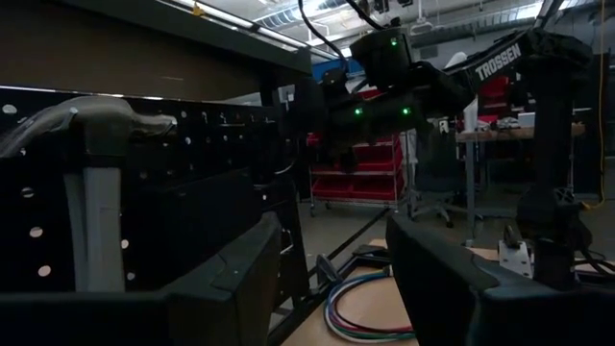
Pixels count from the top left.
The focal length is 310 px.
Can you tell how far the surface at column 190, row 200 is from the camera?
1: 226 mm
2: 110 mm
1: 226 mm
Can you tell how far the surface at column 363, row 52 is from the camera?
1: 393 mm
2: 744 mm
1: 393 mm
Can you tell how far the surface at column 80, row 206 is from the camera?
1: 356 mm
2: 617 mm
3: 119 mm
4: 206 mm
4: 206 mm
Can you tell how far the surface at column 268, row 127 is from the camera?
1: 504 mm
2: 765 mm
1: 504 mm
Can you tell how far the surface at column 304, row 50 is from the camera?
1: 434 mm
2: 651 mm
1: 434 mm
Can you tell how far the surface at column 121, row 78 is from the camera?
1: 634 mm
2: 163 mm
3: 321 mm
3: 321 mm
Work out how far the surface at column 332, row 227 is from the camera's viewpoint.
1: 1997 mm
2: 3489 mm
2: 3489 mm
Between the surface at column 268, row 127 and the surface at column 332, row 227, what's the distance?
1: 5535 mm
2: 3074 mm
2: 3074 mm
